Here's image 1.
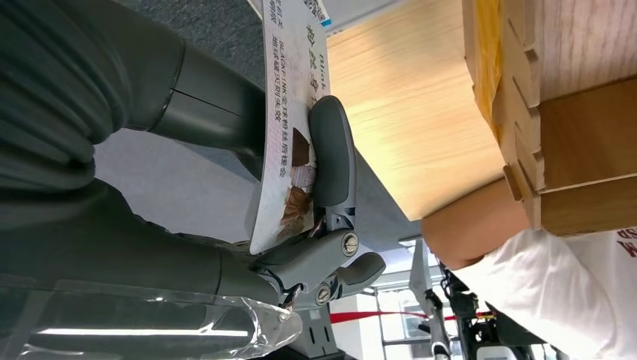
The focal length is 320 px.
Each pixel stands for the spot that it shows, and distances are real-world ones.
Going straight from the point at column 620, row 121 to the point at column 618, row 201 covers 0.04 m.
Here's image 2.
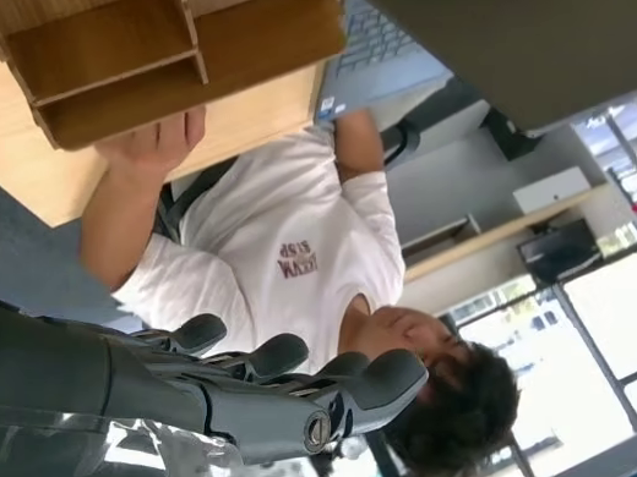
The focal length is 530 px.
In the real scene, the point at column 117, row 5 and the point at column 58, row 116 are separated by 0.08 m, point to point.
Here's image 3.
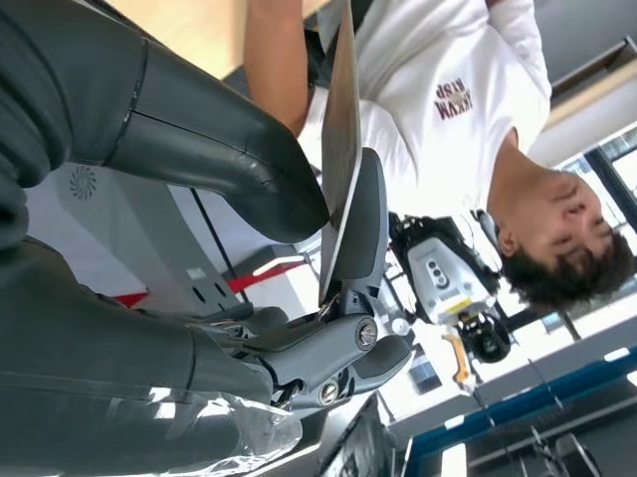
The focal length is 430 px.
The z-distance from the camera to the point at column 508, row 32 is 0.85 m.
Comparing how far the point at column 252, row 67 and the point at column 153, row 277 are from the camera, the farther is the point at column 153, row 277.
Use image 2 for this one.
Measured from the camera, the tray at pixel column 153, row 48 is 0.30 m away.
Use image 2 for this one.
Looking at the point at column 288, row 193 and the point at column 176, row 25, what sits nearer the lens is the point at column 176, row 25.
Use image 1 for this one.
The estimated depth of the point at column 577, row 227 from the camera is 0.17 m.
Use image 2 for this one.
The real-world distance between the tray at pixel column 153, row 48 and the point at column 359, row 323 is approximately 0.69 m.
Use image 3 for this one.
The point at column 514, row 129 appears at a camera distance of 0.82 m.
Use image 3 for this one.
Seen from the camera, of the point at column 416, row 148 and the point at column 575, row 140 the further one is the point at column 575, row 140.
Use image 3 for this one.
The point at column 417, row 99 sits 0.76 m from the camera.
